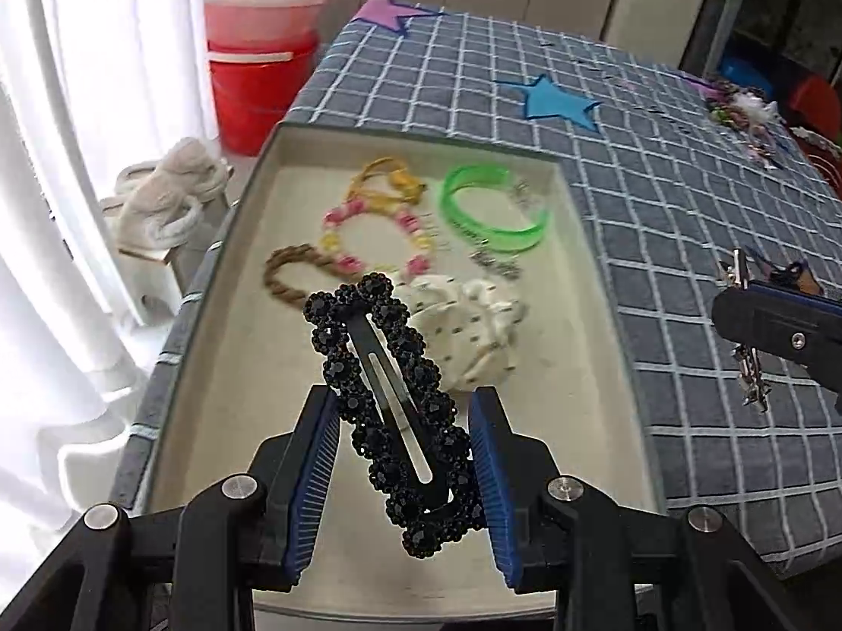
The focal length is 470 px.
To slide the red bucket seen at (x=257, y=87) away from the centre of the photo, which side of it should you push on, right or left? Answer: right
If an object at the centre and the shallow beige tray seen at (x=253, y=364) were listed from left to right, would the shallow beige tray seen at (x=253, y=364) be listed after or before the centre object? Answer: before
